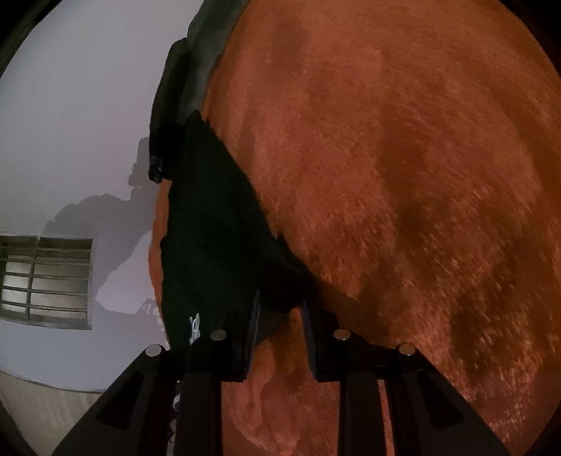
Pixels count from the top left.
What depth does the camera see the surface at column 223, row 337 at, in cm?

7 cm.

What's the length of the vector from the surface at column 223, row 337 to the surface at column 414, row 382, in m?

0.07 m.

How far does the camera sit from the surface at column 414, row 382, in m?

0.05 m.

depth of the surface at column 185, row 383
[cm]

5 cm.

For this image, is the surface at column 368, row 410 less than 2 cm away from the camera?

No.

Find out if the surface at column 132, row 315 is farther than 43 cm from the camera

Yes.

